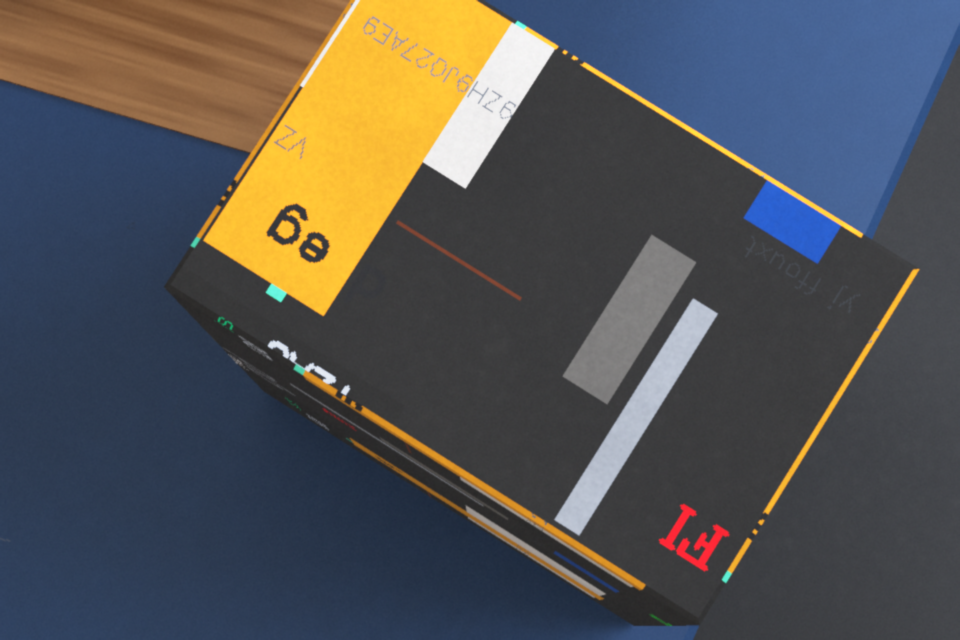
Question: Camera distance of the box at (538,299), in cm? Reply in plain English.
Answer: The distance between the lens and the box at (538,299) is 36.9 cm.

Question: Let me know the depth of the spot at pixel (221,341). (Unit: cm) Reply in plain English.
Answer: Along the camera's viewing axis, the spot at pixel (221,341) is 42.7 cm out.

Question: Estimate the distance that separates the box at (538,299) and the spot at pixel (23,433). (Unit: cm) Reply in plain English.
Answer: Taking depth into account, the box at (538,299) and the spot at pixel (23,433) are 19.9 cm apart.

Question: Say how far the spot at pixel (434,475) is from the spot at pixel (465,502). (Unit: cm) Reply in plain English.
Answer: Straight-line distance, the spot at pixel (434,475) to the spot at pixel (465,502): 2.9 cm.

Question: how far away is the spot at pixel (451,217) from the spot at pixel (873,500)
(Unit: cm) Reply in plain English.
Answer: The real-world distance between the spot at pixel (873,500) and the spot at pixel (451,217) is approximately 100.6 cm.

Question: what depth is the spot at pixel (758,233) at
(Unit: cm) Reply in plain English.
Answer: The spot at pixel (758,233) is at a depth of 37.0 cm.

